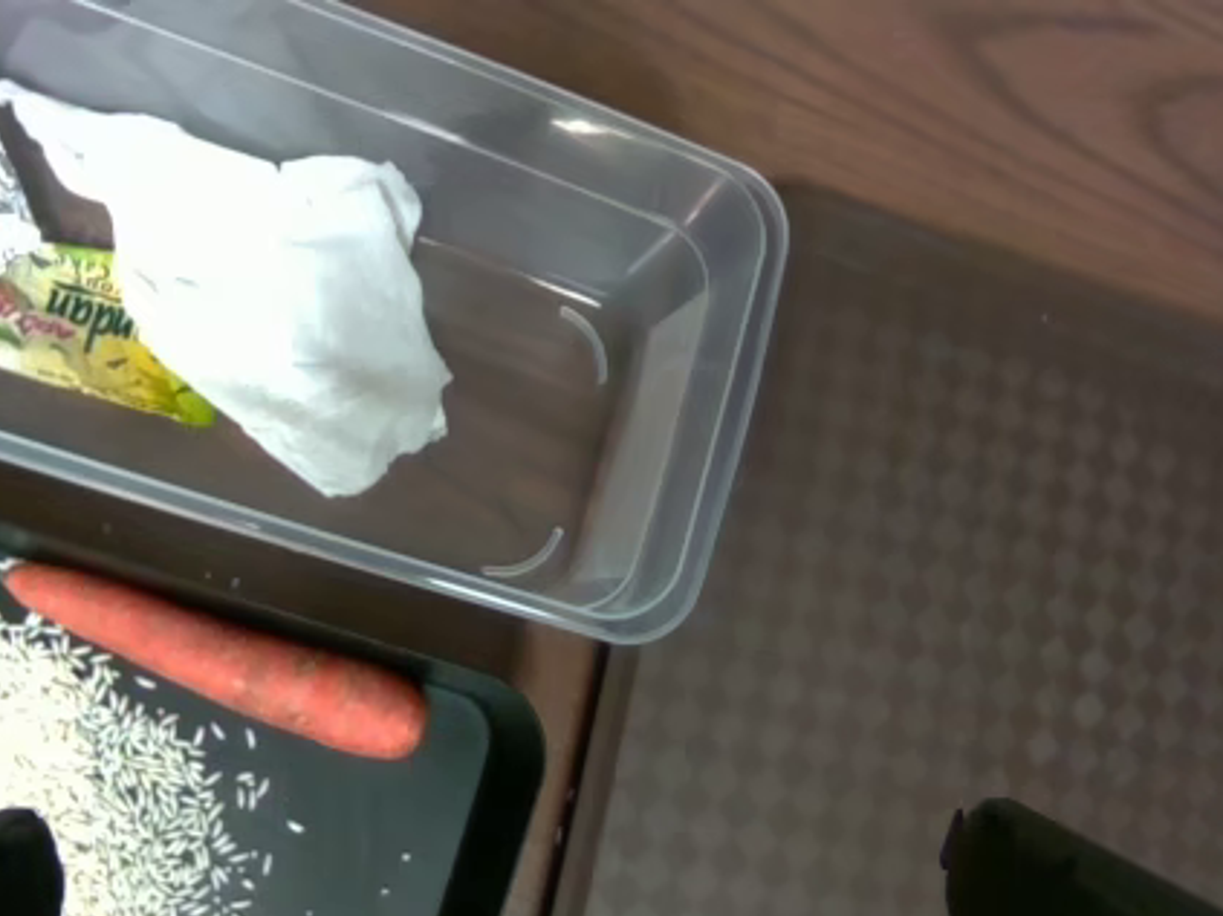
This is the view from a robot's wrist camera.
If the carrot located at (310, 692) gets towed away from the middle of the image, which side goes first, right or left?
left
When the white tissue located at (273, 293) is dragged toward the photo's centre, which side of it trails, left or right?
left
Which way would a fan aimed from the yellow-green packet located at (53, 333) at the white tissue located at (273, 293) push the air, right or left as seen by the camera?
right
